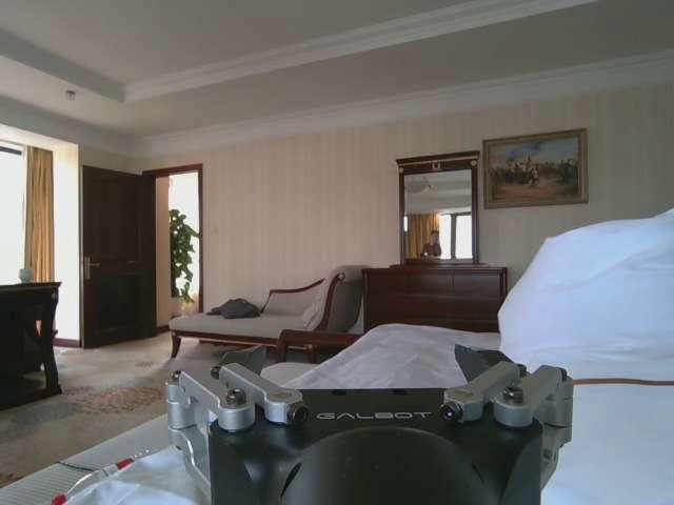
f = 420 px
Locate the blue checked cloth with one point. I'd need a view that shows the blue checked cloth, and this one doesn't.
